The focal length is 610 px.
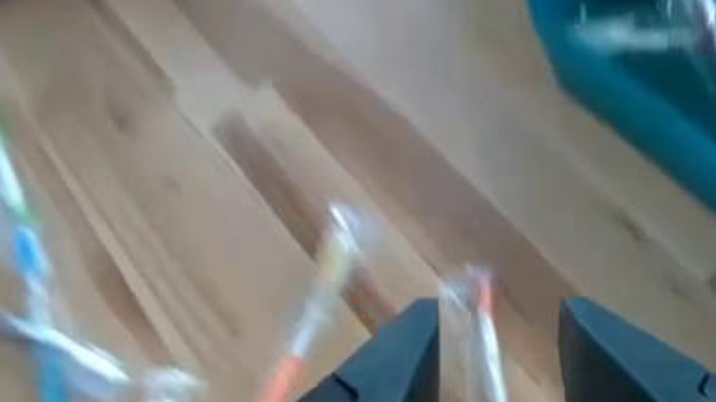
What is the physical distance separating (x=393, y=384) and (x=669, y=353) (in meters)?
0.037

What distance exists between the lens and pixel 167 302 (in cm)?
34.4

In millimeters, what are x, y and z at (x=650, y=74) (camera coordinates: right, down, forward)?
(140, -61, 277)

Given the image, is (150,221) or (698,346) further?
(150,221)

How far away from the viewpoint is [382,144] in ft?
1.094

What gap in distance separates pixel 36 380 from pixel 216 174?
145 millimetres

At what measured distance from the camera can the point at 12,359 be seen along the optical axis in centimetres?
36.3

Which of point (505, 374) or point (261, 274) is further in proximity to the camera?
point (261, 274)

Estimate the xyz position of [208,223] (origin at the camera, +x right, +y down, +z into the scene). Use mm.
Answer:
(-80, 13, 353)

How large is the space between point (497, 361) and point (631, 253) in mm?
80

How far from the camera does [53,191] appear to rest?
397mm

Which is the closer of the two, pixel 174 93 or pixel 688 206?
pixel 688 206

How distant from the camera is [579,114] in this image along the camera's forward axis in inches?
11.86

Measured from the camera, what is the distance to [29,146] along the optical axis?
0.417 meters

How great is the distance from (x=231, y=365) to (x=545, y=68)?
22.3cm

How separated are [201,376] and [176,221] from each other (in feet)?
0.292

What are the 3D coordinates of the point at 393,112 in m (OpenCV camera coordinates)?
(0.021, -0.049, 0.338)

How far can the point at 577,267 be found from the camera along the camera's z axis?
27.6 centimetres

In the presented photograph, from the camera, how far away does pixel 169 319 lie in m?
0.340

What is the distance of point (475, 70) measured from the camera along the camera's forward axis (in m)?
0.330

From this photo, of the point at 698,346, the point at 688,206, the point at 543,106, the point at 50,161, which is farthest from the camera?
the point at 50,161

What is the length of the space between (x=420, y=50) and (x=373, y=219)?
10.3 cm

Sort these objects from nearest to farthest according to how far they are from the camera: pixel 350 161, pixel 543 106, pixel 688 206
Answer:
pixel 688 206, pixel 543 106, pixel 350 161
